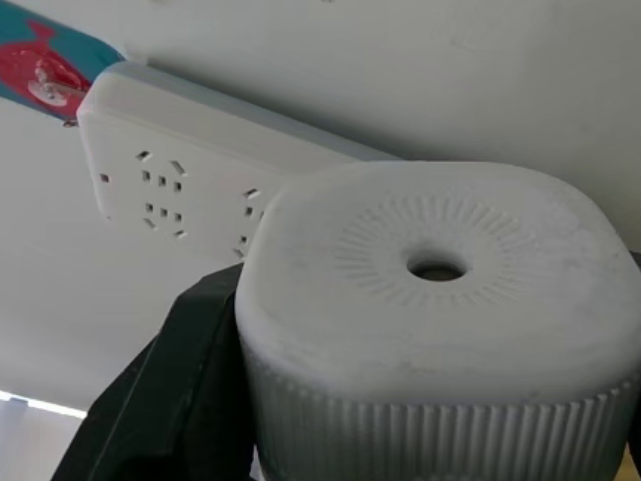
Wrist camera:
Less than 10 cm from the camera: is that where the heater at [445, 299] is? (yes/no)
yes
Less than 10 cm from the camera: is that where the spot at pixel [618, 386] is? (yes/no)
yes
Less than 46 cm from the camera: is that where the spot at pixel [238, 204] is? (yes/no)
yes
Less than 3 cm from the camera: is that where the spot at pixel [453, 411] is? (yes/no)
no
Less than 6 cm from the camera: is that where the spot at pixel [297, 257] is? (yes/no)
no
